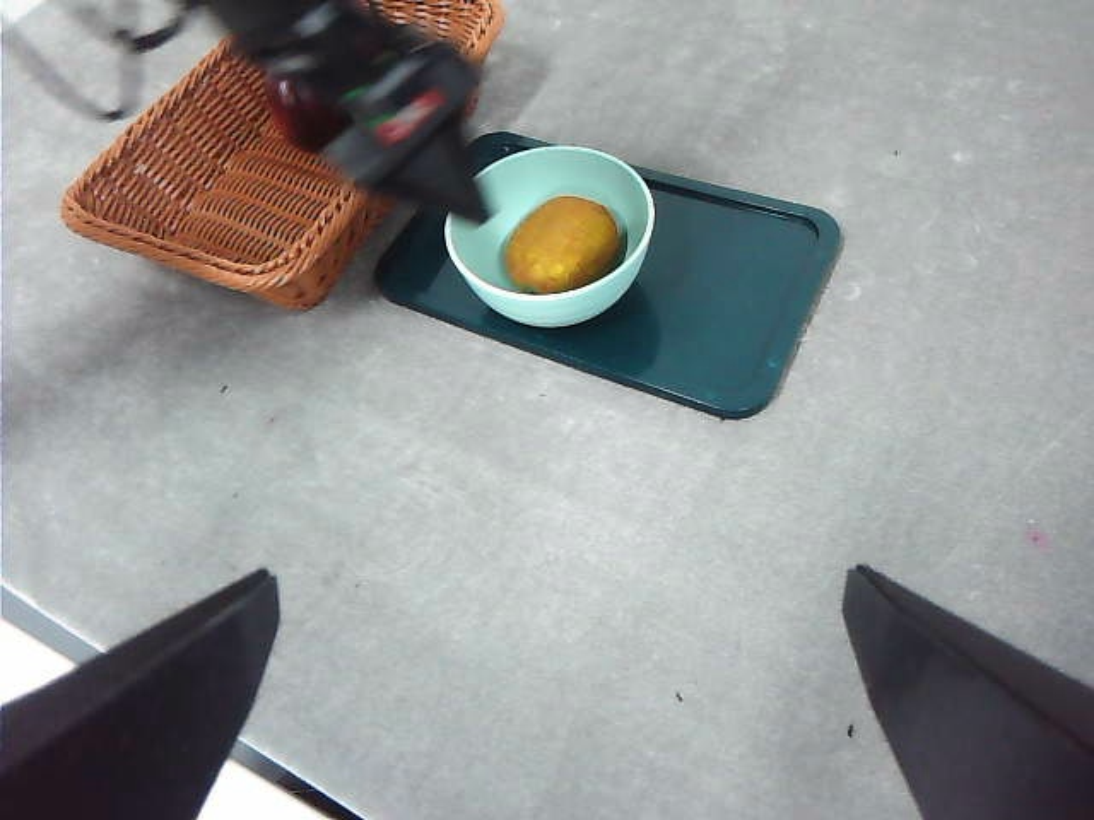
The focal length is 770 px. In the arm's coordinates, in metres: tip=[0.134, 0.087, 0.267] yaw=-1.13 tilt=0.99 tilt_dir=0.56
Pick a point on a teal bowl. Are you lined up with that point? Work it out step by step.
Teal bowl: pixel (522, 180)
Going straight down, the gripper lands at: (659, 815)
Gap right in the image ≈ -0.057 m
Gap up in the image ≈ 0.339 m
Image right, in the arm's axes = (cos(yaw), sin(yaw)) = (cos(-1.13), sin(-1.13)) = (0.427, -0.904)
Image up, in the arm's axes = (-sin(yaw), cos(yaw)) = (0.904, 0.427)
Move = gap right × image right + gap up × image up = -0.057 × (0.427, -0.904) + 0.339 × (0.904, 0.427) = (0.282, 0.196) m
New position = tip + move = (0.134, 0.087) + (0.282, 0.196) = (0.416, 0.283) m
Distance to move = √(0.282² + 0.196²) = 0.343 m
Lined up (within 0.02 m)? 0.343 ≥ 0.02, so no
